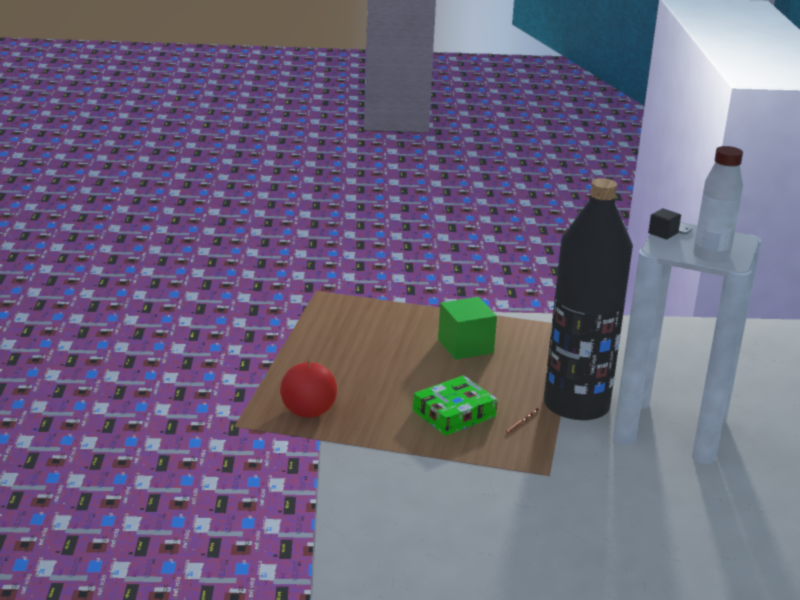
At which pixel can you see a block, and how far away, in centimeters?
(467, 328), 172.6 centimeters

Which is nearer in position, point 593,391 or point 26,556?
point 593,391

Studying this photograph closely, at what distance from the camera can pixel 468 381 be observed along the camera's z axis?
1.641 metres

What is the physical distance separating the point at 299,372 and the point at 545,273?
2535mm

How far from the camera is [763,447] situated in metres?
1.585

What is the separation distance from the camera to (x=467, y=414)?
1584 millimetres

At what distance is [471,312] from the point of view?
1742 mm

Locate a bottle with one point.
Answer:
(719, 206)

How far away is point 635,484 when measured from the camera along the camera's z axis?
1503 mm

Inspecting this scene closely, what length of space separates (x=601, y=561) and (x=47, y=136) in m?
3.997

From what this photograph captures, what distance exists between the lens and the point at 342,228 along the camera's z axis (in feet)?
14.020

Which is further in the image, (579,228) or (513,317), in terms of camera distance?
(513,317)

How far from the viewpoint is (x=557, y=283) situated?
1.573 metres

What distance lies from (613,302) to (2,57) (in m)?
4.848

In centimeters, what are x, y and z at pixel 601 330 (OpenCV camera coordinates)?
(25.0, 3.8, 156.1)

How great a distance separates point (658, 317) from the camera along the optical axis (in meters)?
1.590

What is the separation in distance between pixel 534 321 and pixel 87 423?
1.670 m

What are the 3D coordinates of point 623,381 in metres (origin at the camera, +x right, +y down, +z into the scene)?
(0.274, 0.100, 1.543)

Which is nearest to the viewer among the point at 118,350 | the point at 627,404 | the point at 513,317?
the point at 627,404
